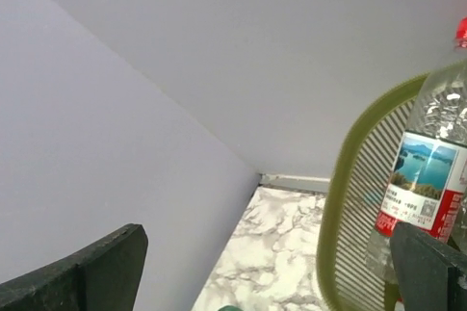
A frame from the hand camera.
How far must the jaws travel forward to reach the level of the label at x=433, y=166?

Still 137 mm.

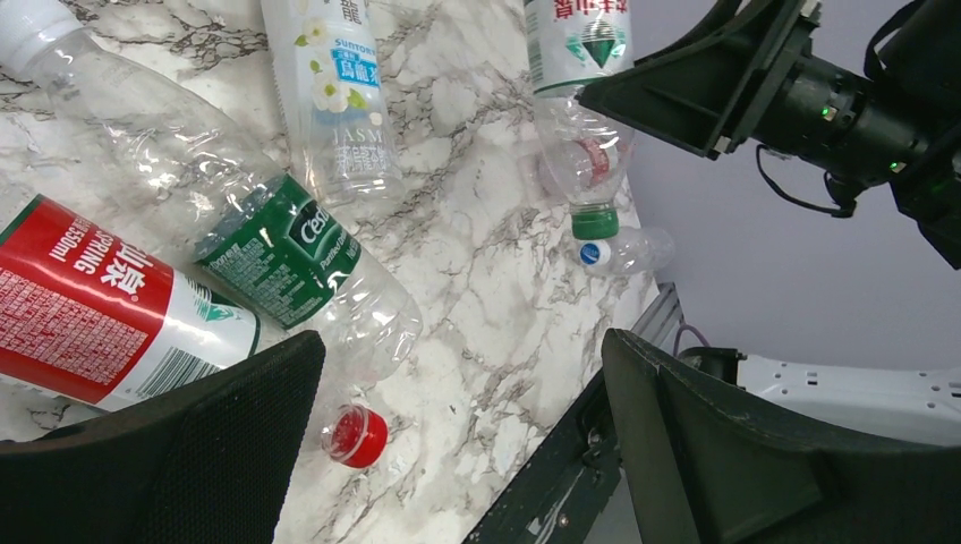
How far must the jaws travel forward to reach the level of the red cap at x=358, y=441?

Still 21 mm.

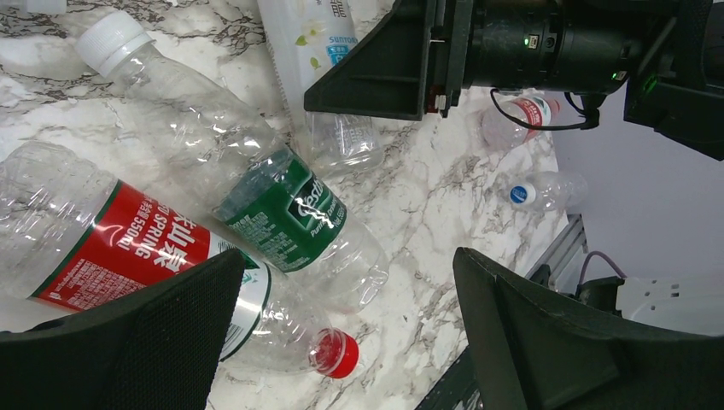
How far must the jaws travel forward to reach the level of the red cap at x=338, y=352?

Still 8 mm.

